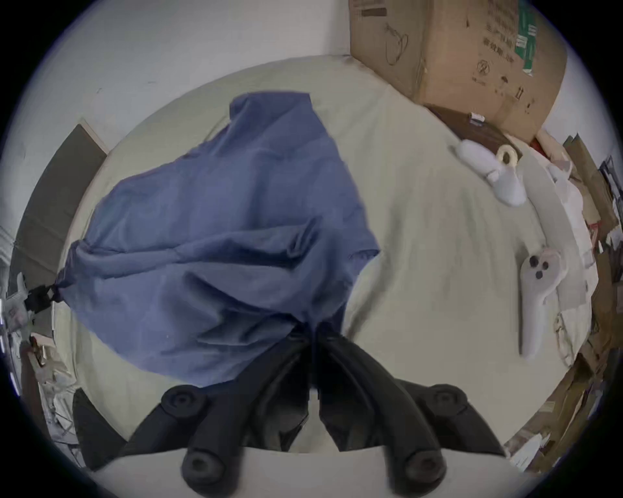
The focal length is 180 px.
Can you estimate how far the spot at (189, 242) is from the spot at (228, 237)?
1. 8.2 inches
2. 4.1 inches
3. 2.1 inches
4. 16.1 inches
3
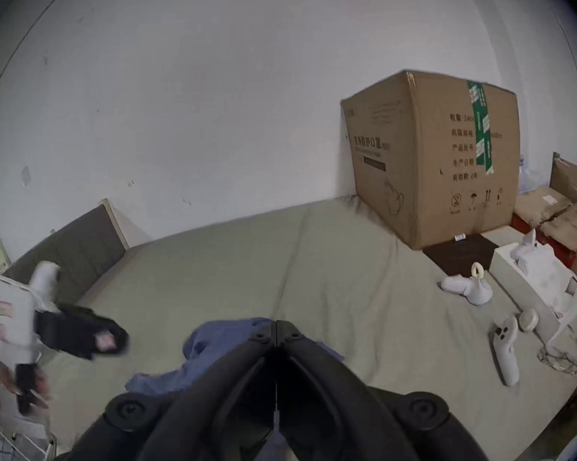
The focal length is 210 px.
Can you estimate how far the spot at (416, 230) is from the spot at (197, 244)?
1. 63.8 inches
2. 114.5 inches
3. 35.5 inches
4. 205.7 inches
3
